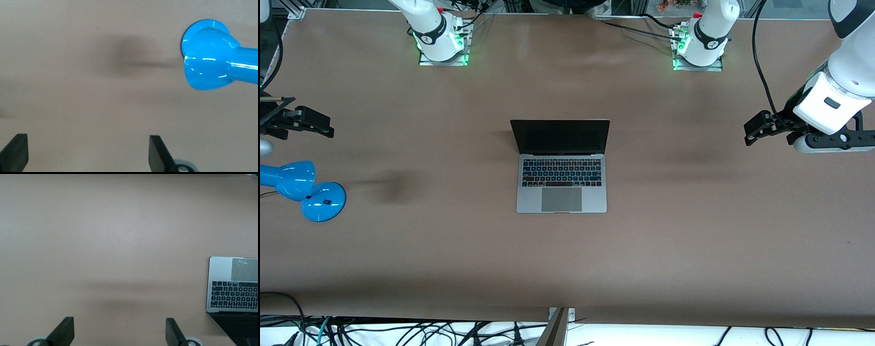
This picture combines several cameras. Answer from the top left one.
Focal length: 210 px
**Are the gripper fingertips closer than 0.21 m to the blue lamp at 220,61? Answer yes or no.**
No

